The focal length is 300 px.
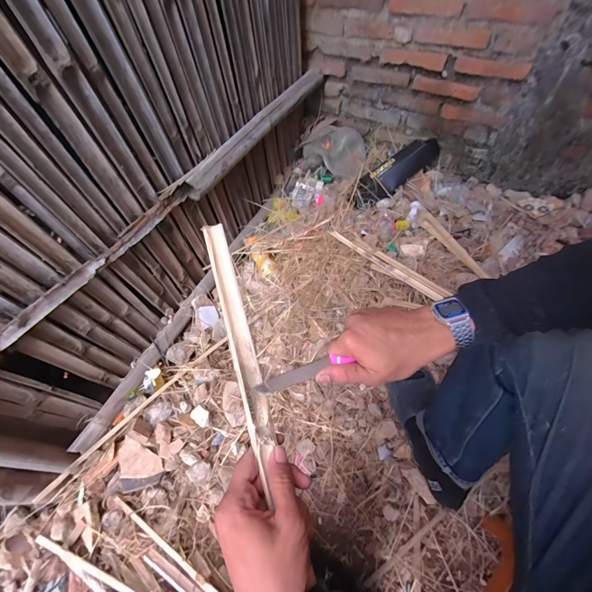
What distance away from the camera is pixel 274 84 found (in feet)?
3.222

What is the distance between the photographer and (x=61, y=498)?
0.691 m

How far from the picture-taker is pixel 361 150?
1.214m

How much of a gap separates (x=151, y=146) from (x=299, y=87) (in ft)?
2.177

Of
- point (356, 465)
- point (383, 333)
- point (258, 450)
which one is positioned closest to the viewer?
point (258, 450)

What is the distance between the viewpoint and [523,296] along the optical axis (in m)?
0.314

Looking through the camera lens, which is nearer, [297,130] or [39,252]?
[39,252]

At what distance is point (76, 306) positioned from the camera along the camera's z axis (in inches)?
25.28

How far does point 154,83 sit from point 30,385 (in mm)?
679

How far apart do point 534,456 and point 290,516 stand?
0.337 meters

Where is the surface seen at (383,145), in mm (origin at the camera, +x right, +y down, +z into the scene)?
(361, -624, 1226)

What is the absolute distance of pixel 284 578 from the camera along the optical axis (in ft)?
0.735

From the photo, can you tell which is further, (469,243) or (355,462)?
(469,243)

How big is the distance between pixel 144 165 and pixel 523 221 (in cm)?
117.4

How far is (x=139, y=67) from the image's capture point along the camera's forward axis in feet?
1.960

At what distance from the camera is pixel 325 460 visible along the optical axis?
0.731 meters

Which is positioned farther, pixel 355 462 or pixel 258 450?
pixel 355 462

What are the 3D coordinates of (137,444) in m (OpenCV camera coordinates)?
(-0.377, 0.351, 0.701)

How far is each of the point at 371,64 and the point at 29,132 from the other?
3.575ft

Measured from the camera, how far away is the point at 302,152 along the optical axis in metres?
1.227

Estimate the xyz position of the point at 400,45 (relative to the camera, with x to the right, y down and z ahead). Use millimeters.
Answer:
(352, -843, 996)

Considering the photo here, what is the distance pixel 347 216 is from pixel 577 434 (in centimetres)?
82.0

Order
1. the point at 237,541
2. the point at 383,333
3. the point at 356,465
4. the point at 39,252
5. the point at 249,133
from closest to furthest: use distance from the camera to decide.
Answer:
the point at 237,541, the point at 383,333, the point at 39,252, the point at 356,465, the point at 249,133
